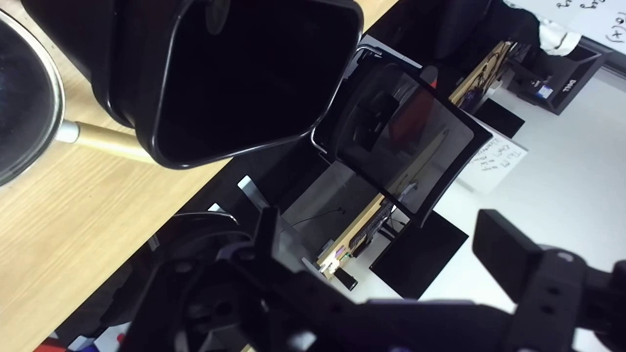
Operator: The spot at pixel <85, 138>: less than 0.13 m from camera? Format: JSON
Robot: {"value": false}
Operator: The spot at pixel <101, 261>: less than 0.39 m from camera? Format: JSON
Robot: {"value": false}
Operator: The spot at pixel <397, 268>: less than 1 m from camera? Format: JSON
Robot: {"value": false}
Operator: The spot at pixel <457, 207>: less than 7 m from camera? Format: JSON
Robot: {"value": true}
